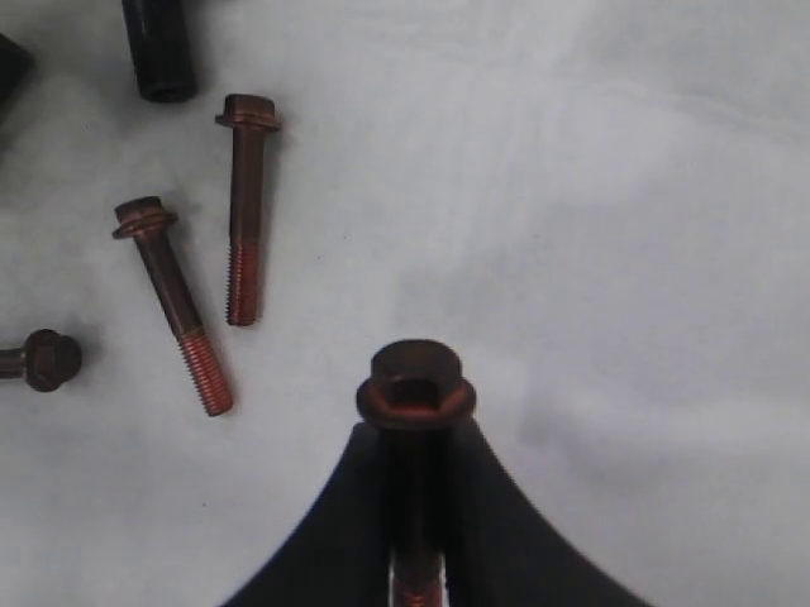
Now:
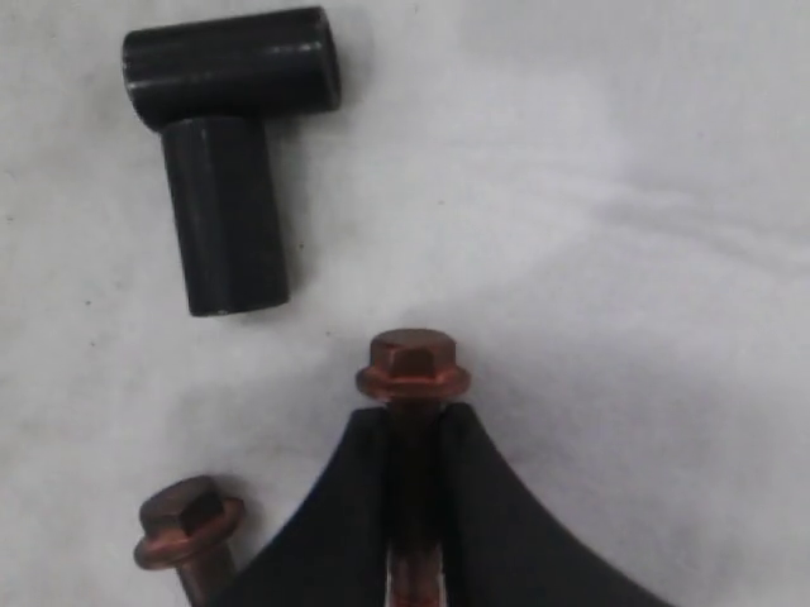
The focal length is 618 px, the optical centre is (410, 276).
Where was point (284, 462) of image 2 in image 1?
[200, 195]
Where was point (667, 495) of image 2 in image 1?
[422, 204]
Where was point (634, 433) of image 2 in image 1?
[401, 168]
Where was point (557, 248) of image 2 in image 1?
[350, 60]
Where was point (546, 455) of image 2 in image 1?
[352, 184]
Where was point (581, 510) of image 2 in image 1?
[374, 216]
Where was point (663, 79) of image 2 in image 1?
out of view
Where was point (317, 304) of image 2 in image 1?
[215, 100]
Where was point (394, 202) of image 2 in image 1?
[256, 38]
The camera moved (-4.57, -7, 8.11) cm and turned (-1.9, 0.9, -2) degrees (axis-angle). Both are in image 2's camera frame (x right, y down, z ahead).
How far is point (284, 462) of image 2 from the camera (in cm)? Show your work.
Match in image 1: (200, 195)
Lens distortion: small
Without the rotation = (200, 195) rotated by (1.9, -0.9, 2) degrees = (191, 166)
Disparity in y = 166 − 462 = -296 px
Pixels from centre = 166 − 276 = -110 px
Depth = (focal length × move down − pixels from centre × move ahead) / disparity = (618 × (-7) − (-110) × 8.11) / (-296) = (-4326 − (-892.1)) / (-296) = -3433.9 / (-296) = 11.6 cm
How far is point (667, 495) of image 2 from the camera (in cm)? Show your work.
Match in image 1: (422, 204)
Lens distortion: small
Without the rotation = (422, 204) rotated by (1.9, -0.9, 2) degrees = (415, 183)
Disparity in y = 183 − 495 = -312 px
Pixels from centre = 183 − 276 = -93 px
Depth = (focal length × move down − pixels from centre × move ahead) / disparity = (618 × (-7) − (-93) × 8.11) / (-312) = (-4326 − (-754.23)) / (-312) = -3571.77 / (-312) = 11.4 cm
